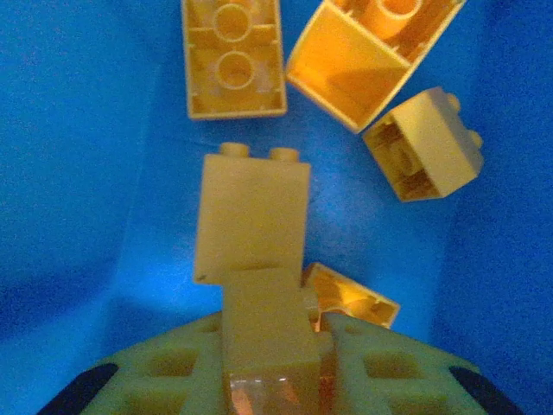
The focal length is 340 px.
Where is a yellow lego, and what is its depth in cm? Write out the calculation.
Pixel: (425, 151)
Edges: (401, 104), (453, 191)
Span in the image = √((453 − 401)² + (191 − 104)²) = 101 px
Actual span ≈ 3.3 cm
Distance from the camera = focal length × actual span / span in the image = 340 × 3.3 / 101 = 11.1 cm
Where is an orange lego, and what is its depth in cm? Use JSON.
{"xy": [359, 47], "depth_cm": 9.8}
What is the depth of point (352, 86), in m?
0.118
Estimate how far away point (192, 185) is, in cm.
13.1
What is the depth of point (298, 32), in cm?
13.4
